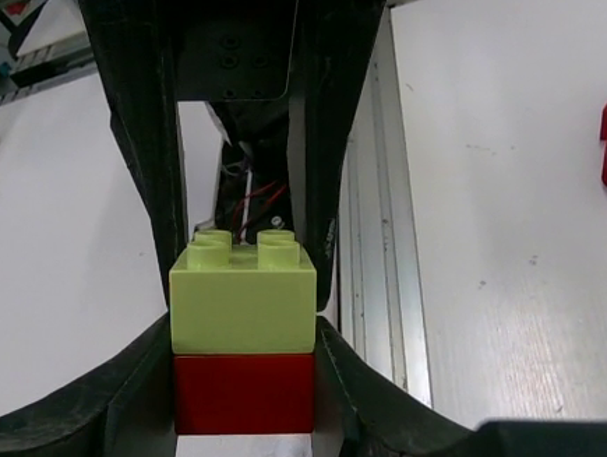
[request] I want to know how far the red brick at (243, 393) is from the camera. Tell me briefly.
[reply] 120 millimetres, roughly.
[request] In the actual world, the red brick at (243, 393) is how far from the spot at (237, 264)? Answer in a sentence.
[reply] It comes to 29 millimetres.
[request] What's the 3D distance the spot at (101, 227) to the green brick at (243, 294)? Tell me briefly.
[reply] Around 539 millimetres, point to point.
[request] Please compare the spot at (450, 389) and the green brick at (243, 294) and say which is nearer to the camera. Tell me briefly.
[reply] Looks like the green brick at (243, 294).
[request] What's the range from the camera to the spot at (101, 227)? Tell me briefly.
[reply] About 610 millimetres.
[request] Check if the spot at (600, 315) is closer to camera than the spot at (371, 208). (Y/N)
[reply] Y.
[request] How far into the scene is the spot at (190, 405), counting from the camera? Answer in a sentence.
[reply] The spot at (190, 405) sits about 119 millimetres away.
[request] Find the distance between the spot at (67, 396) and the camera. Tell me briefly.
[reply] About 85 millimetres.
